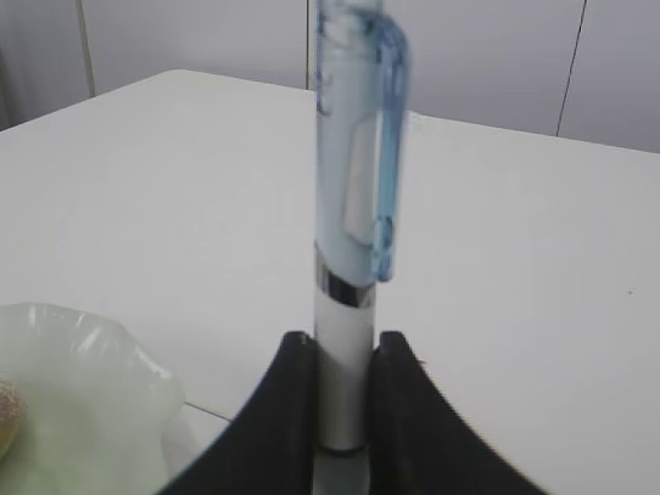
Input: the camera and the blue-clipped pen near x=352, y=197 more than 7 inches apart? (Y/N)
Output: N
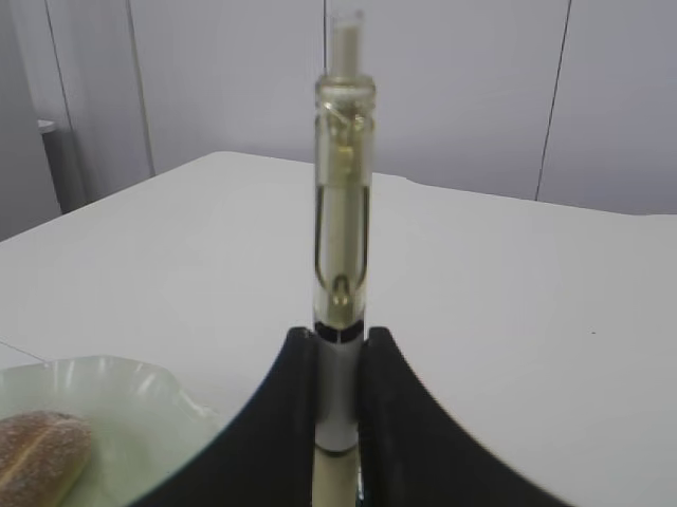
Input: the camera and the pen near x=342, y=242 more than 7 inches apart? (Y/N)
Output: N
